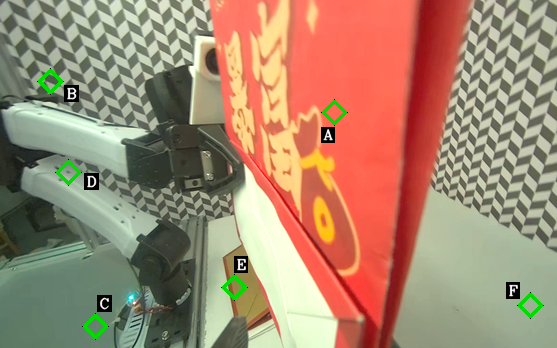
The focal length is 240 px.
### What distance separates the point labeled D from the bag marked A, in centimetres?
Approx. 46.7 cm.

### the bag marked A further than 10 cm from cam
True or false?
False.

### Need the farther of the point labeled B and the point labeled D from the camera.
The point labeled B.

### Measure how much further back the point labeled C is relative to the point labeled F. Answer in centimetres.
Approx. 5.8 cm.

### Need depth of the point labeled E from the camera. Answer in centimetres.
Approx. 44.6 cm.

